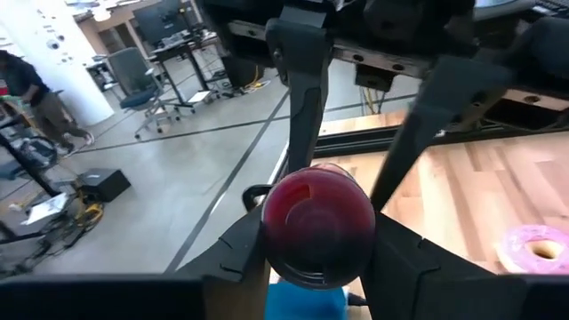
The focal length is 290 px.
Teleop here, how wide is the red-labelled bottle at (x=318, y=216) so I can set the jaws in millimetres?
32 millimetres.
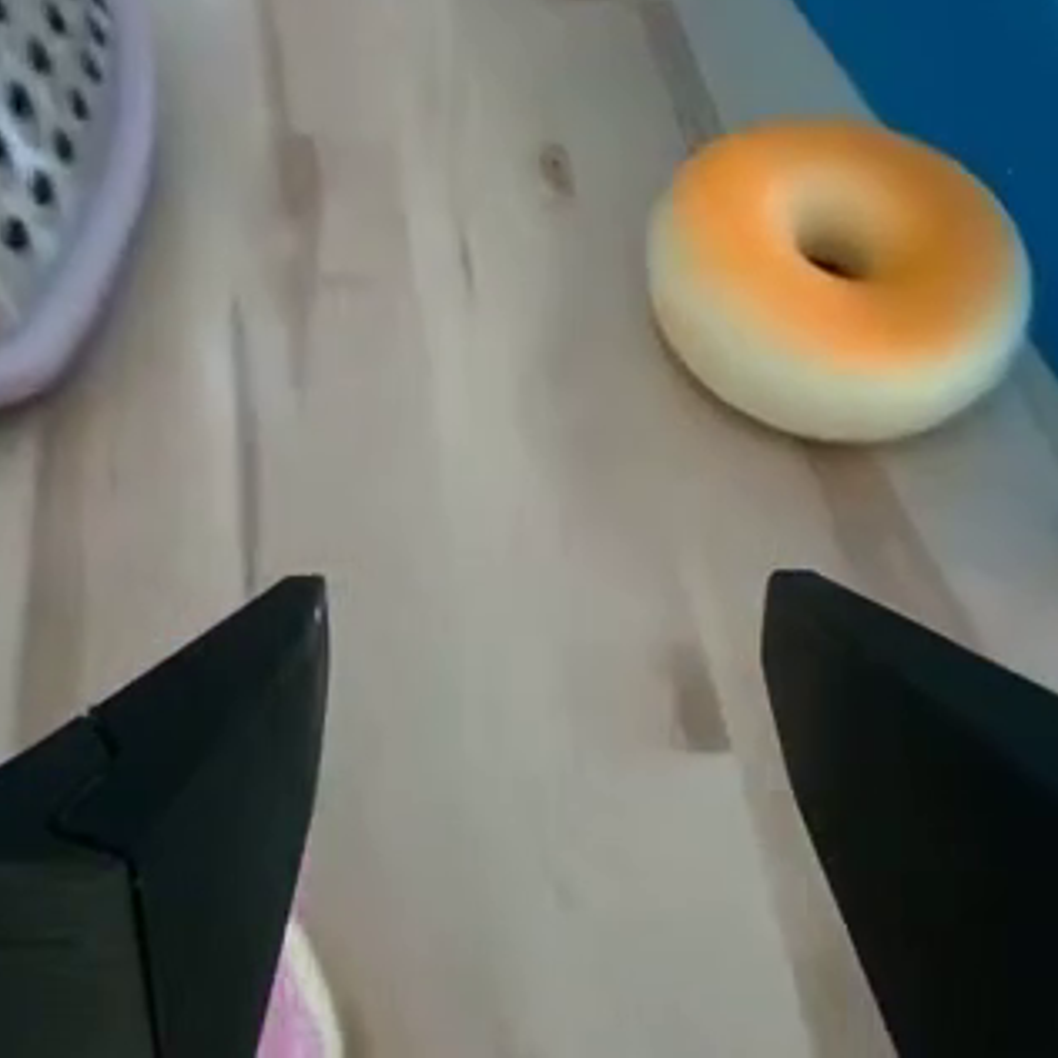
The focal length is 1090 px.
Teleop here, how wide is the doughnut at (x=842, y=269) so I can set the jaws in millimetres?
79 millimetres.
